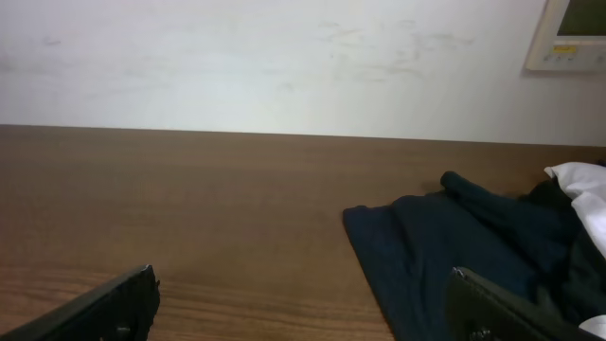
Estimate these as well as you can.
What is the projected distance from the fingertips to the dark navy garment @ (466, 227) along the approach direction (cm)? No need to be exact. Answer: 22 cm
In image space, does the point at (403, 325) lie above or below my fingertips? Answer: Below
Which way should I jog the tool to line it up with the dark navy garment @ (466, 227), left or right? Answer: Right
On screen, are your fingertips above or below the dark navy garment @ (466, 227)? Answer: Below
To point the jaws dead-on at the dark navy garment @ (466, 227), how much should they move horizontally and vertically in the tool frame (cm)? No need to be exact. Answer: 19 cm to the right, 14 cm down
